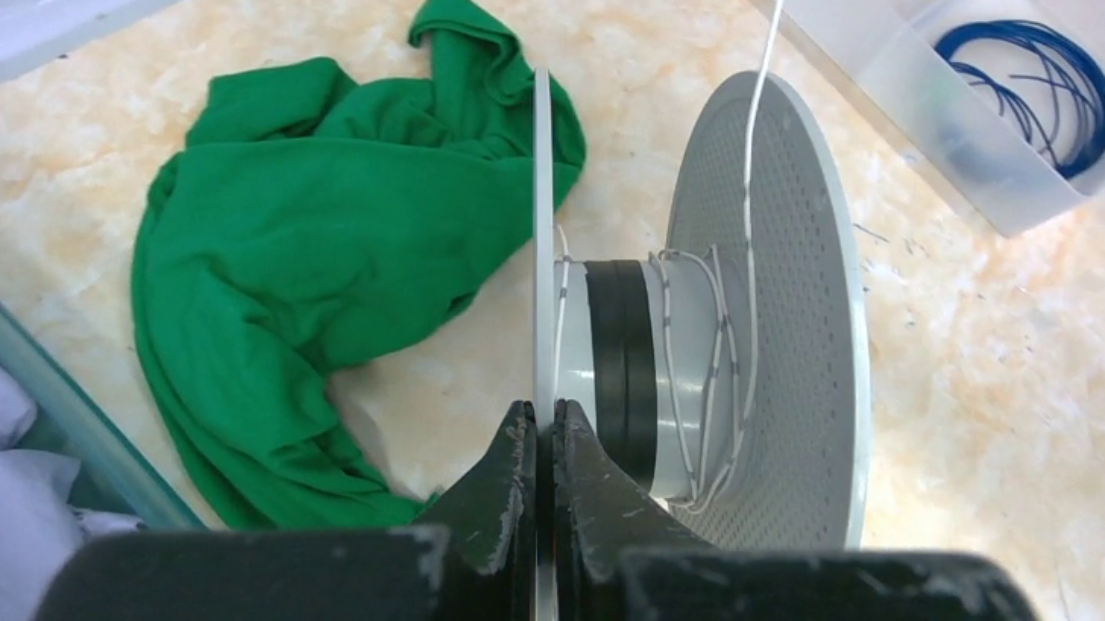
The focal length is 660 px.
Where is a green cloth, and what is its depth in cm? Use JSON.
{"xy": [337, 214], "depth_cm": 32.2}
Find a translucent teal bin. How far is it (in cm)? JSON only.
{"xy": [128, 480], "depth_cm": 26.3}
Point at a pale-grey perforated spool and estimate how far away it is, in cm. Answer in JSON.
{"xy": [790, 507], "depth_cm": 15.8}
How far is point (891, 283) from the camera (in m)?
0.406
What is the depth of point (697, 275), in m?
0.199
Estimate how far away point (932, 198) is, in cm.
42.5
